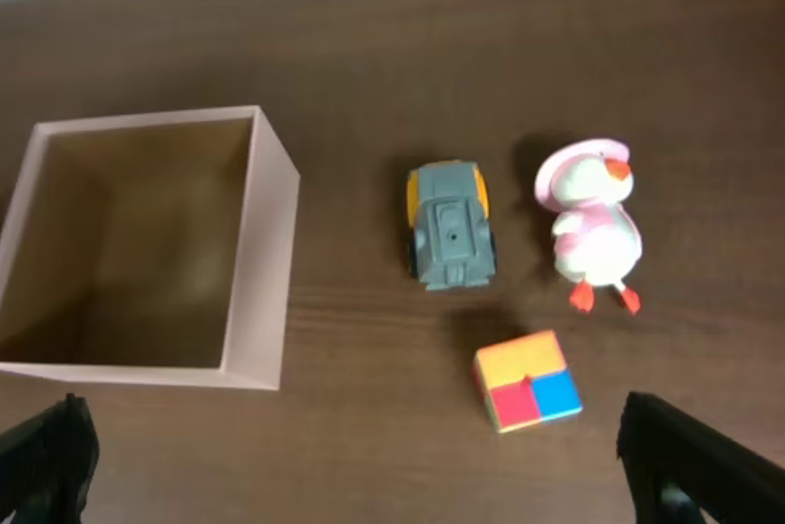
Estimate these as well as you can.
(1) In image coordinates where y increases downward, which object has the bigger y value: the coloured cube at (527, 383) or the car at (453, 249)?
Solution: The coloured cube.
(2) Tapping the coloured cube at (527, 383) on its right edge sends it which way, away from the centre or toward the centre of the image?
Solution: Toward the centre.
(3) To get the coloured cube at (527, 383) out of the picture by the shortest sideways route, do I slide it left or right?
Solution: Right.
